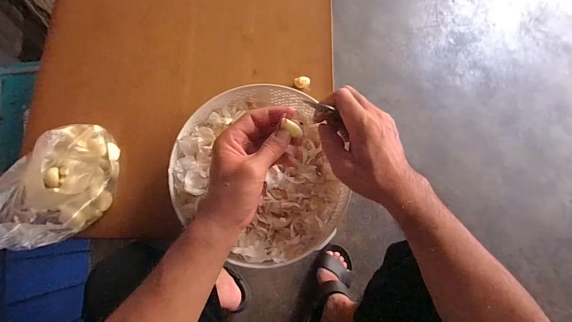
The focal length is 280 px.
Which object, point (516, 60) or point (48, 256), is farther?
point (516, 60)

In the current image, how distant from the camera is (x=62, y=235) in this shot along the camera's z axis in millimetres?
366

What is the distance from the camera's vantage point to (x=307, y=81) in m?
0.444

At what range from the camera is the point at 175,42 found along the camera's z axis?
0.474m

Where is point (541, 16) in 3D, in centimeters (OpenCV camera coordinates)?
(94.8, -53.5, 105.3)

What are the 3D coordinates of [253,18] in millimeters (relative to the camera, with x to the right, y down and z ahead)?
(-55, -243, 484)

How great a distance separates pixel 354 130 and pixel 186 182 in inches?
8.32

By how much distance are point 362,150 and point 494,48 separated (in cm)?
107.9

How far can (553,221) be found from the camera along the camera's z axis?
915 mm

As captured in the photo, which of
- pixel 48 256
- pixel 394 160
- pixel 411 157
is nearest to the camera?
pixel 394 160

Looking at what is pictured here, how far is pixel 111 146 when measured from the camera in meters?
0.423

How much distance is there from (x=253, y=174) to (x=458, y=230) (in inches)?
8.63

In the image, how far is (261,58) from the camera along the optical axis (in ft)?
1.542

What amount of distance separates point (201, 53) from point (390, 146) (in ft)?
1.143

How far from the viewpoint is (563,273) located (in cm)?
88.4

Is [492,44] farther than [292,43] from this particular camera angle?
Yes

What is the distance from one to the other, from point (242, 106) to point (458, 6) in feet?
3.542

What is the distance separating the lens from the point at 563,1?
42.83 inches

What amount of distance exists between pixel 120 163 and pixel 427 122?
2.991 feet

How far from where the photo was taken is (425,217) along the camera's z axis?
28.7 cm

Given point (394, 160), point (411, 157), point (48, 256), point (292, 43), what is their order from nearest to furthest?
point (394, 160) → point (292, 43) → point (48, 256) → point (411, 157)

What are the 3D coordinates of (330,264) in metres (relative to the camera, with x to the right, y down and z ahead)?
(0.126, 0.293, 0.805)

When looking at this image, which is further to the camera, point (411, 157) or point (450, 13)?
point (450, 13)
